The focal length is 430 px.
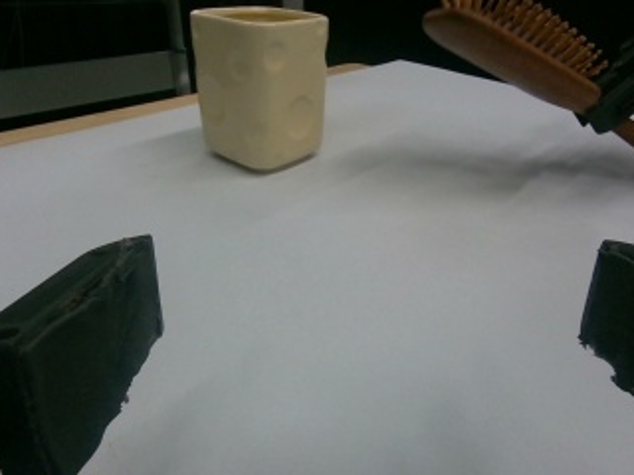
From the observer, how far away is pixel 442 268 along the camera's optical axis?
250 mm

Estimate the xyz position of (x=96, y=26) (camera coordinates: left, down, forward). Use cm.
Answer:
(87.8, -84.0, 173.0)

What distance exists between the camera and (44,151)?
1.188 ft

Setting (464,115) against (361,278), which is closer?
(361,278)

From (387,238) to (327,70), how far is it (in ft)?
1.762

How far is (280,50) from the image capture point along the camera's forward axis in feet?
0.966

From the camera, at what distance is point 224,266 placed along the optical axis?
244 mm

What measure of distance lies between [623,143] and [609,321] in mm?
470

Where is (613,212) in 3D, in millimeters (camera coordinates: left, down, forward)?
(-224, -19, 316)

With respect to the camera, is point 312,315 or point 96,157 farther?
point 96,157

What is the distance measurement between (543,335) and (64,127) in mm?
486

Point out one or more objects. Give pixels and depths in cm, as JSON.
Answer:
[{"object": "hairbrush", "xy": [520, 50], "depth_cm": 28.2}, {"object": "cup", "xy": [260, 84], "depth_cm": 30.0}]

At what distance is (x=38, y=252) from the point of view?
9.72 inches

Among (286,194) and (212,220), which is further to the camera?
(286,194)

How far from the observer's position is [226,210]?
0.296 m

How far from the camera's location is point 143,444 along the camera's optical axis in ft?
0.509

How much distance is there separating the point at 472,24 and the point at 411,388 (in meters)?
0.233

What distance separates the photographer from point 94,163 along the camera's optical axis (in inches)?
13.67
